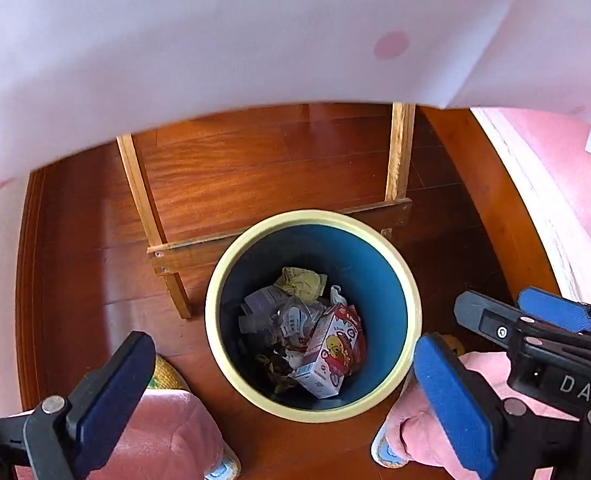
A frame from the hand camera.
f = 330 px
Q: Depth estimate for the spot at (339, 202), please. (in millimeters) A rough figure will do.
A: 706 mm
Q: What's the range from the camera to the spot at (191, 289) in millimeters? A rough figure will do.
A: 595 mm
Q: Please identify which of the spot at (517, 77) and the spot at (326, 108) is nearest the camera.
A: the spot at (517, 77)
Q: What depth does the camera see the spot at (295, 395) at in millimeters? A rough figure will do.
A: 410 mm
